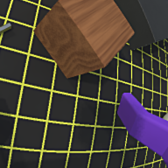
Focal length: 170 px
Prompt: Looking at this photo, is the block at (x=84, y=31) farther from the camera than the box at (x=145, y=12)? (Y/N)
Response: N

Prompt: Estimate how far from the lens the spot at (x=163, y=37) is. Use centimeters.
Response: 20.0 centimeters

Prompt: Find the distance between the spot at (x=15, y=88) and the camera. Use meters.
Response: 0.123 meters

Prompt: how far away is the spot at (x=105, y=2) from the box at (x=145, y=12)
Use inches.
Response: 3.5 inches

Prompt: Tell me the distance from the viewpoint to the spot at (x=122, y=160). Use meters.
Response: 0.187 meters

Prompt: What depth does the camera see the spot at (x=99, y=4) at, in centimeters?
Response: 11.6 centimeters

